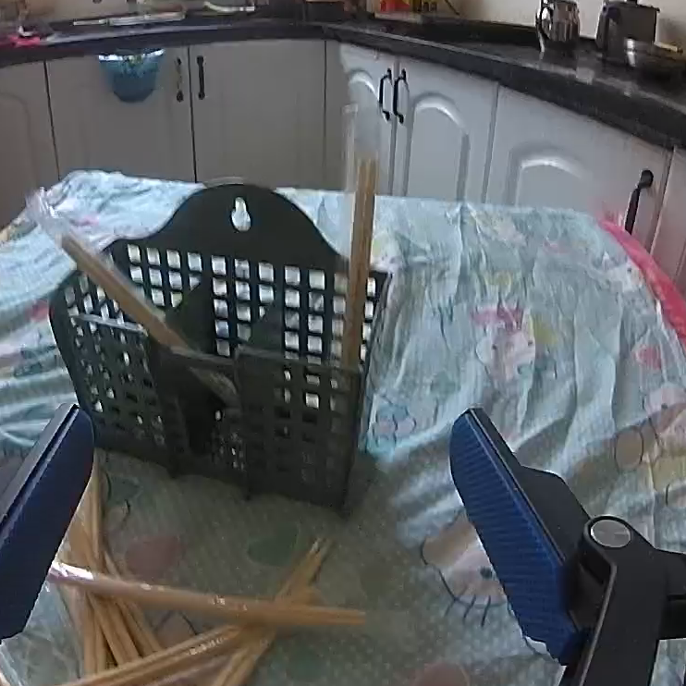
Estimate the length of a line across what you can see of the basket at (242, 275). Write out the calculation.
True size ~ 17.4 cm
Edge pixels: (194, 473), (241, 184)
Size in pixels = sqrt((241 - 194)**2 + (473 - 184)**2) = 293 px
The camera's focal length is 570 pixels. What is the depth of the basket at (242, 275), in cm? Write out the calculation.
Distance from the camera = focal length * true size / size in pixels = 570 * 17.4 / 293 = 33.8 cm
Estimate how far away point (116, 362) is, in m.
0.304
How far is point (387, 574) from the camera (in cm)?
26.3
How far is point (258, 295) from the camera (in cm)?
33.7
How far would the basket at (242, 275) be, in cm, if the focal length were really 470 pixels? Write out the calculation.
Distance from the camera = focal length * true size / size in pixels = 470 * 17.4 / 293 = 27.9 cm
